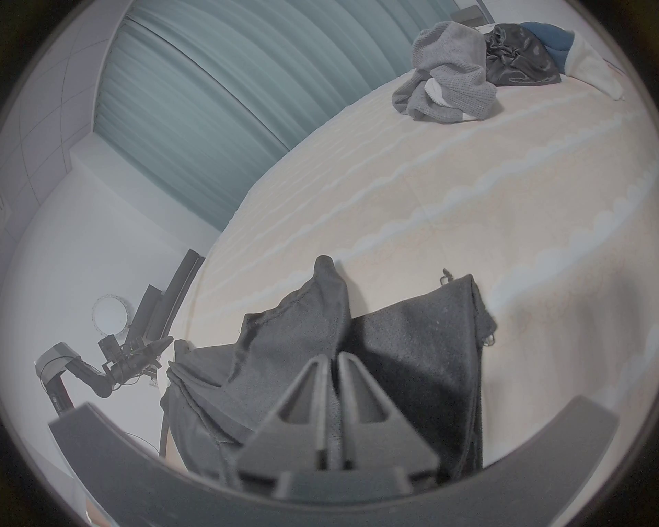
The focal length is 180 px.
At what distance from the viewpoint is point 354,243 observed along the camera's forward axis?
0.522 ft

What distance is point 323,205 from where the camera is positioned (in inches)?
9.46

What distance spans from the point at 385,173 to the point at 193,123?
1.994 metres

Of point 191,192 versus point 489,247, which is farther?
point 191,192

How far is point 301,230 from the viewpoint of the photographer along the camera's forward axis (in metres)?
0.241

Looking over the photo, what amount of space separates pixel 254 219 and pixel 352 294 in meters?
0.469

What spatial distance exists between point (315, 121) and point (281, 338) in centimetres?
146.1

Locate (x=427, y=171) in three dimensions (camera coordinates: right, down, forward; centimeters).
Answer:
(9.4, -8.8, 14.4)

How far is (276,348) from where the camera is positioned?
14.3cm

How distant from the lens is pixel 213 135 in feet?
4.006

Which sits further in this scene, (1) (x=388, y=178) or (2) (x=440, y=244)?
(1) (x=388, y=178)

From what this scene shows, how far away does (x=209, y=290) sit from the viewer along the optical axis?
44.6 cm

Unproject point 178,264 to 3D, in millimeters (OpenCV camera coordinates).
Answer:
(-1877, 12, 1810)

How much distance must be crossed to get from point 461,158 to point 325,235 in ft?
0.520

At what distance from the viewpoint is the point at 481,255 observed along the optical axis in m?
0.084

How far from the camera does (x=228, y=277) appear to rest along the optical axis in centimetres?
36.8

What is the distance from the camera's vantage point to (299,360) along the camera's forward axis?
121 mm

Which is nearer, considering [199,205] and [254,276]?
[254,276]

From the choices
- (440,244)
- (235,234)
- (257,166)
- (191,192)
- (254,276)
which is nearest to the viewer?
(440,244)

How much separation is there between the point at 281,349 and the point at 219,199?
2.293 metres

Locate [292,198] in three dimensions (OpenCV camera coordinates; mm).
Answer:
(-74, -133, 349)

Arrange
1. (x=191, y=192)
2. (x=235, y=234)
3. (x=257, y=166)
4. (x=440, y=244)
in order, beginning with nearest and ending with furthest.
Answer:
(x=440, y=244) → (x=235, y=234) → (x=257, y=166) → (x=191, y=192)
